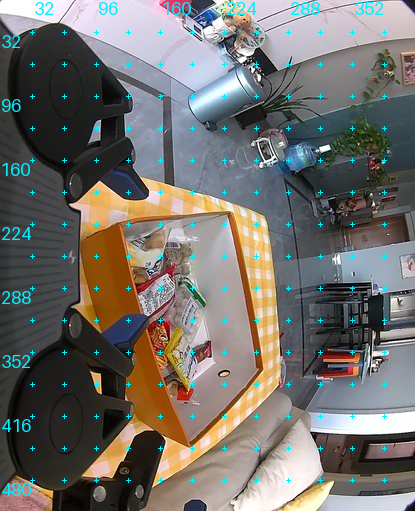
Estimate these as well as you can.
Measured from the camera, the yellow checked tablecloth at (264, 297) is 66.3 centimeters away.
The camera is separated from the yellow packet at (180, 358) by 31.0 centimeters.
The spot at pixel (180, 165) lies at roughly 106.9 centimeters from the camera.
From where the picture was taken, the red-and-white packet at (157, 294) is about 32.3 centimeters away.
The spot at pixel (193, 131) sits 119.6 centimeters from the camera.
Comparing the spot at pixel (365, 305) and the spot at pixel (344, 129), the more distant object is the spot at pixel (365, 305).
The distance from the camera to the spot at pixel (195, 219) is 35.9 centimeters.
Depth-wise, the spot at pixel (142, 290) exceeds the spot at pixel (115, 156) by 23.6 centimeters.
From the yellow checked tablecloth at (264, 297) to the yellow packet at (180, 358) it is 41.3 centimeters.
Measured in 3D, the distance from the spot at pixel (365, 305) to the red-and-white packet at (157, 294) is 333.3 centimeters.
